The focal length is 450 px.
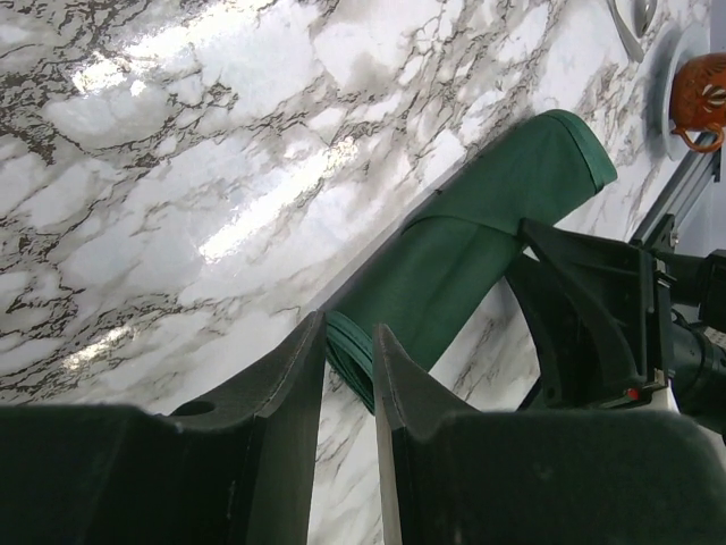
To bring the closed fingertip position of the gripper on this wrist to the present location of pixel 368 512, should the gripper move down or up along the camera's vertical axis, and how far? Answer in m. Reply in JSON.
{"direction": "down", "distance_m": 0.140}

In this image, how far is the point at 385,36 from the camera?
233mm

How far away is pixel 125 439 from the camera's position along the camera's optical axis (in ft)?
0.118

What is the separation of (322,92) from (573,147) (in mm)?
194

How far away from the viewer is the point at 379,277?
245 millimetres

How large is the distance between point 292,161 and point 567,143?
0.682 feet

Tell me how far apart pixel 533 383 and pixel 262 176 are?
1.126ft

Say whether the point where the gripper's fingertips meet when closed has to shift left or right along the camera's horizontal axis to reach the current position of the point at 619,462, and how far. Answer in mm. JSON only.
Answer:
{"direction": "right", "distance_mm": 24}

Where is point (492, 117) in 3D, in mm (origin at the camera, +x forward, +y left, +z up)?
(309, -89, 112)

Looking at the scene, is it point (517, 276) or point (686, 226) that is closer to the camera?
point (517, 276)

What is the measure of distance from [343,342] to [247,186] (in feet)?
0.292

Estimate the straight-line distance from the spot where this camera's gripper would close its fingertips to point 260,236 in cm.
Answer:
8.2

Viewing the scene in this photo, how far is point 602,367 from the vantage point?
0.264 metres

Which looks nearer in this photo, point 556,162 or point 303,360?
point 303,360

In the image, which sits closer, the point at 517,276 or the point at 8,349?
the point at 8,349

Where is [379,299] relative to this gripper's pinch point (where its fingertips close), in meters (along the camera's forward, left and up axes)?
(0.091, -0.014, 0.007)

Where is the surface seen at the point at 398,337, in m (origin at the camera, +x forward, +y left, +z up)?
(0.250, -0.018, -0.034)

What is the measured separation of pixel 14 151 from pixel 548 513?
0.587 ft

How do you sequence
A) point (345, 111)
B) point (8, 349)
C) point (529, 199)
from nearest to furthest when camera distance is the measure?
point (8, 349) < point (345, 111) < point (529, 199)

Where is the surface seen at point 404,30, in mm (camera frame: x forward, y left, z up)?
(242, -21, 136)

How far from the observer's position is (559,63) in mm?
354

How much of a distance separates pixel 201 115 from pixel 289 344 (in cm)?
11.3

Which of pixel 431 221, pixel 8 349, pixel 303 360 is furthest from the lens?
pixel 431 221

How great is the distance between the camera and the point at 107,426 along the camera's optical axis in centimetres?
3.4

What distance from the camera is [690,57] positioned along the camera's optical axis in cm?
52.7

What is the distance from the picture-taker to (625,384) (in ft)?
0.822

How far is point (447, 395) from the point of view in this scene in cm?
8.5
